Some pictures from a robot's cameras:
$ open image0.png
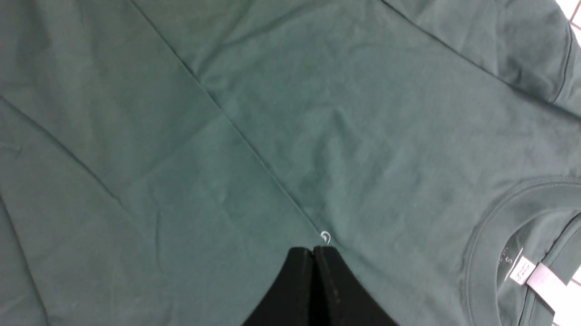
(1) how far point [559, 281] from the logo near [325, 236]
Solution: Approximately 20.0 centimetres.
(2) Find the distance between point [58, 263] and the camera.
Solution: Depth: 29.6 centimetres.
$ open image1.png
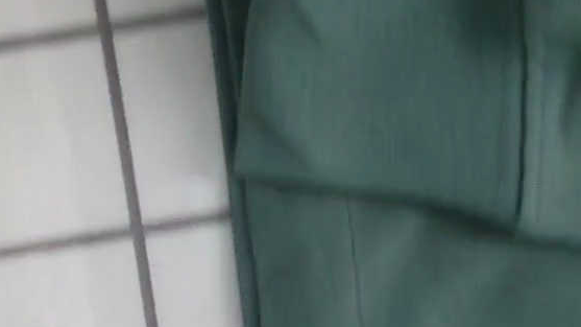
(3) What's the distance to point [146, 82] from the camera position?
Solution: That's 19.9 centimetres.
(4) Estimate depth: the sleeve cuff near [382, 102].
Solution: I'd estimate 18.4 centimetres.
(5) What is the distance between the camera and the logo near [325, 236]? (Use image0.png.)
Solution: Roughly 32.5 centimetres from the viewpoint.
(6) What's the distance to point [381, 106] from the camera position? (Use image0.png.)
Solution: 33.9 centimetres.
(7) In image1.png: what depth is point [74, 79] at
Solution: 20.1 centimetres, roughly.
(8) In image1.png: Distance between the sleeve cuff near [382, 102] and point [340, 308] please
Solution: It comes to 4.2 centimetres.
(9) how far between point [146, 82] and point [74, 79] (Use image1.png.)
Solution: I'd say 1.5 centimetres.
